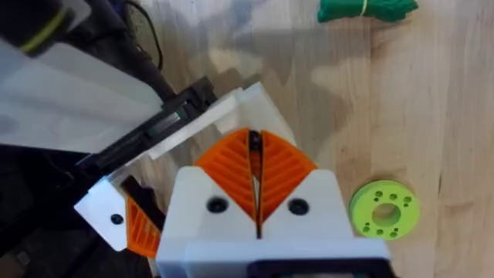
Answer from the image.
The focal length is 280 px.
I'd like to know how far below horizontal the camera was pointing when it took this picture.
~71 degrees.
